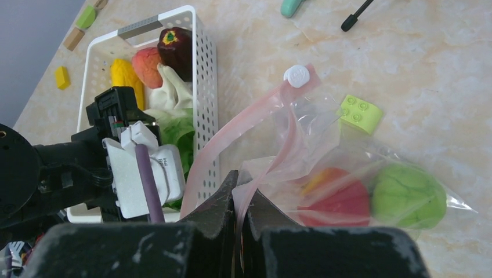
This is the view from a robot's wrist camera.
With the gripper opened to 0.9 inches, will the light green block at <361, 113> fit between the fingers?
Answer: no
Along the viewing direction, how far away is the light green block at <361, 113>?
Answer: 0.316 metres
